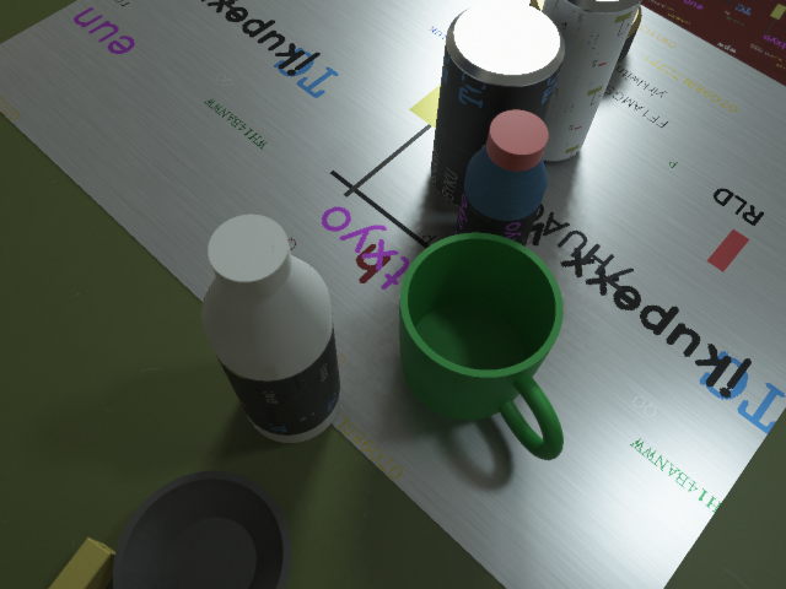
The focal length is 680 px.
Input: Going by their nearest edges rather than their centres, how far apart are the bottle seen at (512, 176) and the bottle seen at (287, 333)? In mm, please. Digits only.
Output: 106
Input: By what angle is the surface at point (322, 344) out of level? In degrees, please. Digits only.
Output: 89
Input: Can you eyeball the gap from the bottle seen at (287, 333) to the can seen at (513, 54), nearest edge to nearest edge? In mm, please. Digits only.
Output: 141
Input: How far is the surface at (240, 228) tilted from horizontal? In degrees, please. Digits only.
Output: 0
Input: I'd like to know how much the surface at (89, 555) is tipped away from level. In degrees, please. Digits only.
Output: 0
